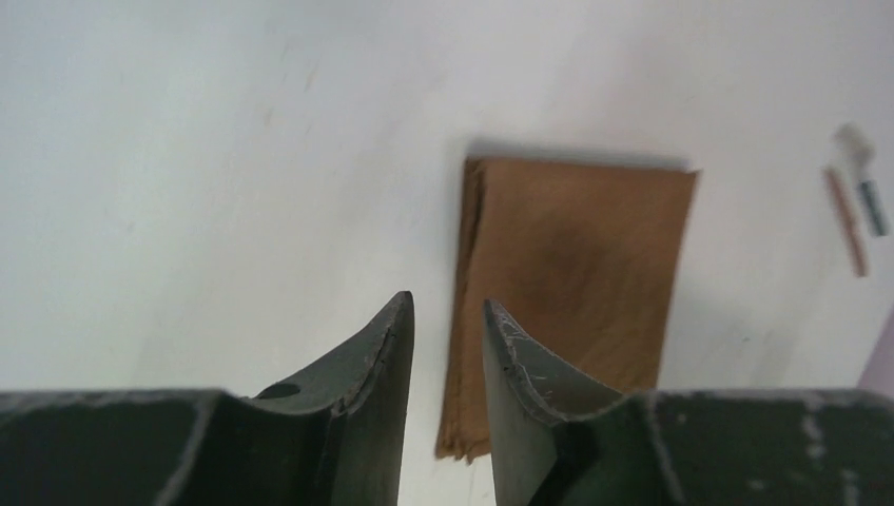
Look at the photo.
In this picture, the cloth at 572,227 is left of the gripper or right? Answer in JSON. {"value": "right"}
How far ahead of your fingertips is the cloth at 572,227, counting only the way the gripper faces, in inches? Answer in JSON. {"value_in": 6.5}
